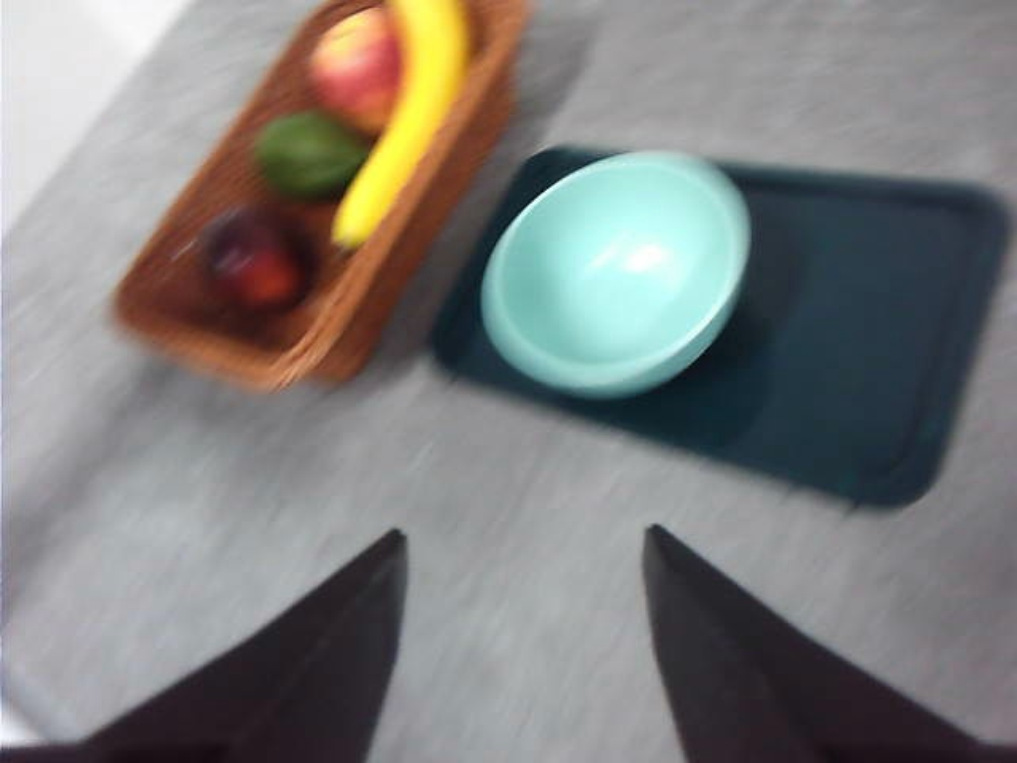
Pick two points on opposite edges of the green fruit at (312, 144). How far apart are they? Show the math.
True size: about 6.2 cm
Edge pixels: (279, 195), (331, 117)
Apparent size = sqrt((331 - 279)^2 + (195 - 117)^2) = 94 px
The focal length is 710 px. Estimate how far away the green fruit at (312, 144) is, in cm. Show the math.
Distance = focal length * true size / apparent size = 710 * 6.2 / 94 = 46.8 cm
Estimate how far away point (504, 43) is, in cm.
43.1
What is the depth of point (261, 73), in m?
0.647
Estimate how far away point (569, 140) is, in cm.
46.0
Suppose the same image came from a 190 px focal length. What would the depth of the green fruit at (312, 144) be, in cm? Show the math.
Distance = focal length * true size / apparent size = 190 * 6.2 / 94 = 12.5 cm
